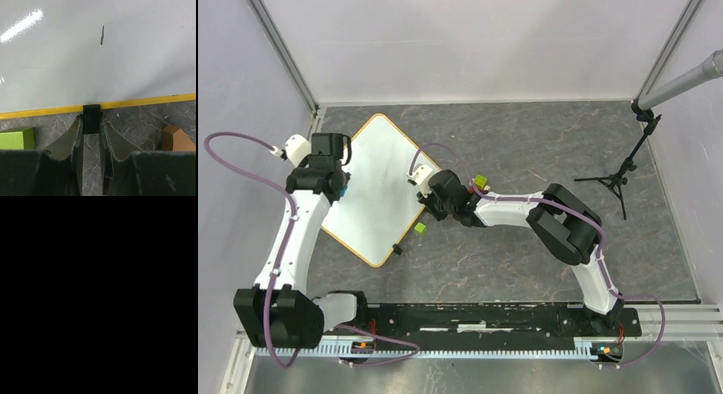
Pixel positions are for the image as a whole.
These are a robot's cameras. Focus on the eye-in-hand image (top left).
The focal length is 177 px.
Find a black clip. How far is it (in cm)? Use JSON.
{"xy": [92, 112], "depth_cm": 14.4}
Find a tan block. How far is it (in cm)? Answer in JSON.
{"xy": [175, 139], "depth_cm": 14.1}
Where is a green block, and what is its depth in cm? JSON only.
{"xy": [14, 139], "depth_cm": 14.0}
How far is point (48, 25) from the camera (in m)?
0.154
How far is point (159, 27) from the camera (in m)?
0.153
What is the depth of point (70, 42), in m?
0.155
